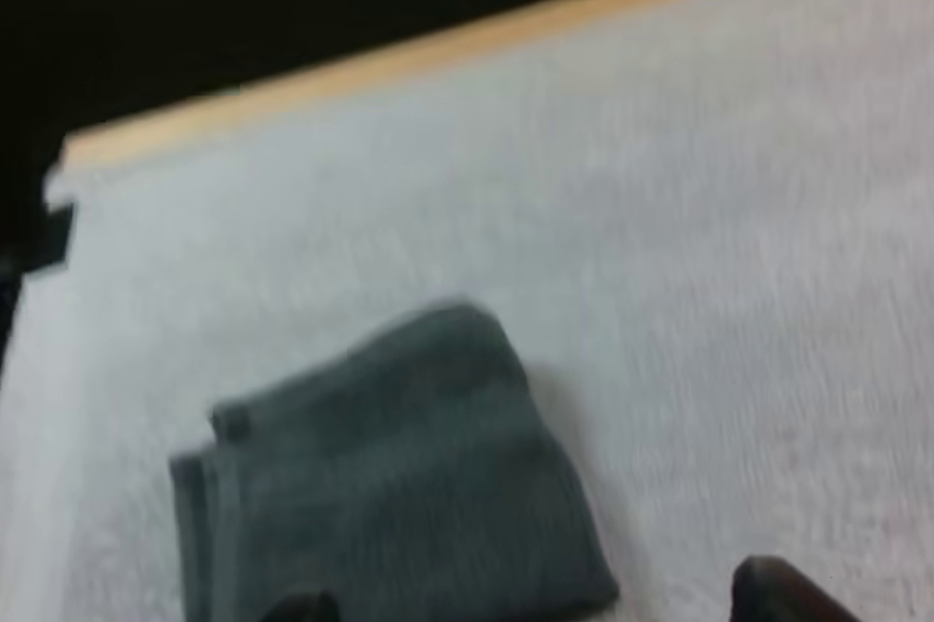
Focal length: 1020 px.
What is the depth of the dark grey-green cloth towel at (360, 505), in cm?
38.2
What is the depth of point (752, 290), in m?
0.436
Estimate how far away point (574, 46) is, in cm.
63.3
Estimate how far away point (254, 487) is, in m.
0.387
